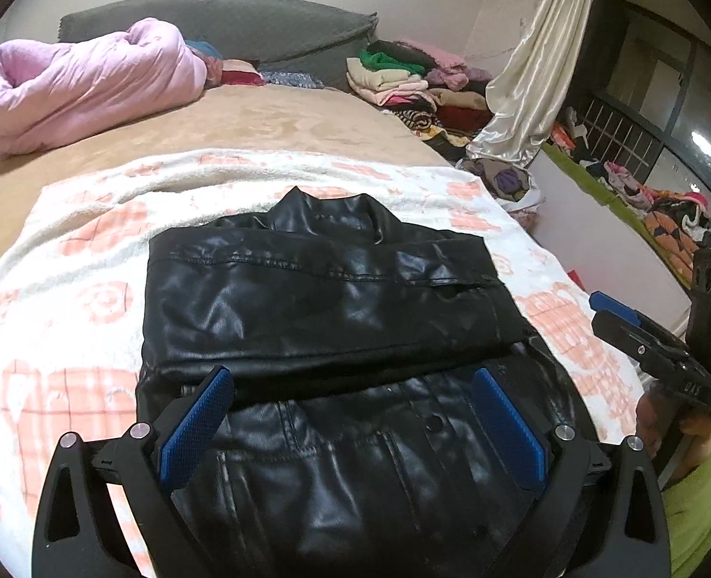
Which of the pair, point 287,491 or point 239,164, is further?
point 239,164

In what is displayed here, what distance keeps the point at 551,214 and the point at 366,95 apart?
137.7 centimetres

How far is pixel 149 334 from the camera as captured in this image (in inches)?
7.16

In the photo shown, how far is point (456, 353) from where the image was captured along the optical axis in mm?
277

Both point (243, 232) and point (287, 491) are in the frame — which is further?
point (243, 232)

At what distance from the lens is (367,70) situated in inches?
55.06

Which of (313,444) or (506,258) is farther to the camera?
(506,258)

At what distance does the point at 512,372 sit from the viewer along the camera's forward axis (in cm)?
30.1

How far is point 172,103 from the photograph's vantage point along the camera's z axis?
67.3cm

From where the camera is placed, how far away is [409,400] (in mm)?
244

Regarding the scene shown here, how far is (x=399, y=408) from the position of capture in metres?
0.234

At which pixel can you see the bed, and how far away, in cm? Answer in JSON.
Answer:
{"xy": [266, 118], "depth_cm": 76.4}

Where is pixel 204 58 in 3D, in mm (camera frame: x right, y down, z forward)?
(-631, -972, 828)

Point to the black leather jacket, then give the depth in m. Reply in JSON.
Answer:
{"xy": [323, 291], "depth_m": 0.270}

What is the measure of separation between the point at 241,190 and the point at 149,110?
615 millimetres

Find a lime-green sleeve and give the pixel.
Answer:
(696,516)

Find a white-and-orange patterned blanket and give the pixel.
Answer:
(64,252)

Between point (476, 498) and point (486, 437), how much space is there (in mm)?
60

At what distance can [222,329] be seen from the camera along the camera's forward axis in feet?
0.679

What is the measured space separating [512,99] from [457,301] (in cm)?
193.3

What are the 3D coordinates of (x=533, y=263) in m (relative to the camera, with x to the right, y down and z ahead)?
(0.374, -0.054, 0.536)
